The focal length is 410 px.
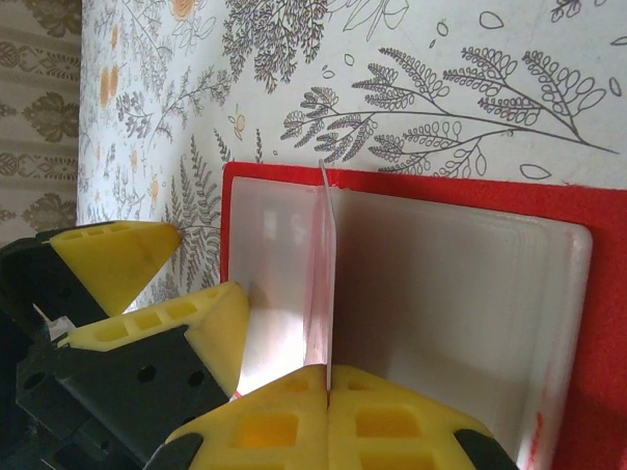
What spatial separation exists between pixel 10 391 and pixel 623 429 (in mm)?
184

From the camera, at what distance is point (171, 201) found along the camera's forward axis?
0.256 m

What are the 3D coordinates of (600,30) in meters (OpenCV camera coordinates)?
(0.054, -0.039, 0.074)

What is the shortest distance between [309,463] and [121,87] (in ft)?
1.228

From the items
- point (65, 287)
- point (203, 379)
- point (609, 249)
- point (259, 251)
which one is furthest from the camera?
point (65, 287)

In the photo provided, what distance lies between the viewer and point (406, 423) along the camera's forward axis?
0.071 metres

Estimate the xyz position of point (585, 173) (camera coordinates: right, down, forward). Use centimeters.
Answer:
(5.3, -1.2, 7.7)

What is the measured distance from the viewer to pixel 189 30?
9.13 inches

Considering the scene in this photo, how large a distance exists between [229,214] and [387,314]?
10.3 cm

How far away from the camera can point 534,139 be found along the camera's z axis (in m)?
0.084

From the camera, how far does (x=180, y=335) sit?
0.131 meters

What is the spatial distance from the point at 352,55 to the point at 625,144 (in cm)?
8.2

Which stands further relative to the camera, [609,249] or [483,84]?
[483,84]

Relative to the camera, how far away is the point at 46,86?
558 mm

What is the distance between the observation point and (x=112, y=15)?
37.5cm

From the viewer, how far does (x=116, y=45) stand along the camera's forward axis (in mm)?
366

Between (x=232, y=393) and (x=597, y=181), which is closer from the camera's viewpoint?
(x=597, y=181)
